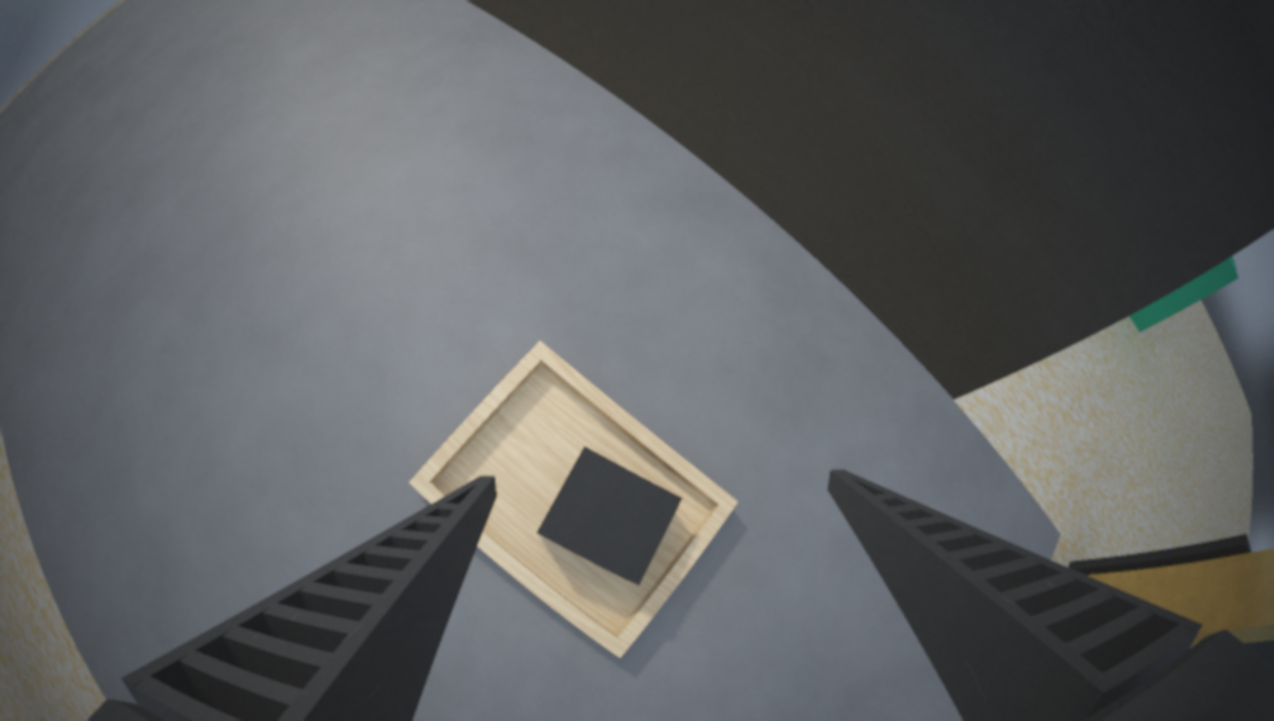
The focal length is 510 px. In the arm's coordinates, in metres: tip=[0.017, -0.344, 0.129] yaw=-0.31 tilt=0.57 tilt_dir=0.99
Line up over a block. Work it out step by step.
Block: at (610, 515)
Spot straight below the gripper: (619, 506)
Error right in the picture ≈ -0.004 m
Error up in the picture ≈ -0.004 m
Picture right, in the arm's axes = (cos(yaw), sin(yaw)) = (cos(-0.31), sin(-0.31)) = (0.952, -0.305)
Picture up, in the arm's axes = (-sin(yaw), cos(yaw)) = (0.305, 0.952)
Move = error right × picture right + error up × picture up = -0.004 × (0.952, -0.305) + (-0.004) × (0.305, 0.952) = (-0.005, -0.003) m
New position = tip + move = (0.017, -0.344) + (-0.005, -0.003) = (0.012, -0.347) m
Distance to move = √((-0.005)² + (-0.003)²) = 0.006 m
Lined up to begin with (within 0.02 m)? 0.006 < 0.02, so yes
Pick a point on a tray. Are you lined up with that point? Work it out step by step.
Tray: at (531, 472)
Spot straight below the gripper: (619, 506)
Error right in the picture ≈ -0.039 m
Error up in the picture ≈ 0.018 m
Picture right, in the arm's axes = (cos(yaw), sin(yaw)) = (cos(-0.31), sin(-0.31)) = (0.952, -0.305)
Picture up, in the arm's axes = (-sin(yaw), cos(yaw)) = (0.305, 0.952)
Move = error right × picture right + error up × picture up = -0.039 × (0.952, -0.305) + 0.018 × (0.305, 0.952) = (-0.032, 0.029) m
New position = tip + move = (0.017, -0.344) + (-0.032, 0.029) = (-0.015, -0.315) m
Distance to move = √((-0.032)² + 0.029²) = 0.043 m
Lined up (within 0.02 m)? 0.043 ≥ 0.02, so no
